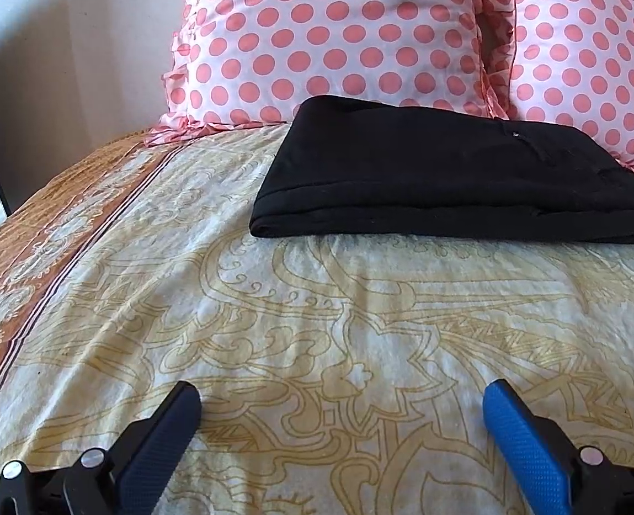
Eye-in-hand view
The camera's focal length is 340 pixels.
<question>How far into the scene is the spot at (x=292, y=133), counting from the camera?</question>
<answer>241mm</answer>
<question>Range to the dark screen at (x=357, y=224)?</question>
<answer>no dark screen in view</answer>
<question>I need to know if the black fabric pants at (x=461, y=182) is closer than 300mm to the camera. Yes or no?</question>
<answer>yes</answer>
